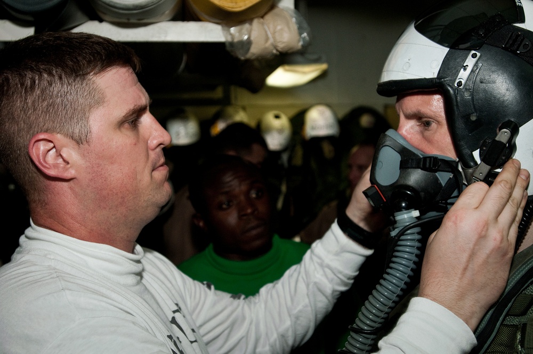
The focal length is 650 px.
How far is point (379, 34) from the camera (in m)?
3.774
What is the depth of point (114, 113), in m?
1.414
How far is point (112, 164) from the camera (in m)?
1.416
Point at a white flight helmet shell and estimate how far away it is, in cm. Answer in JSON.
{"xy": [276, 130], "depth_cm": 354.3}
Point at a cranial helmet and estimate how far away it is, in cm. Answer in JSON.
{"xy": [228, 118], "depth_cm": 343.2}
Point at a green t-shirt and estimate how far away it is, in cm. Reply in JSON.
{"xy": [244, 269], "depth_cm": 194.0}
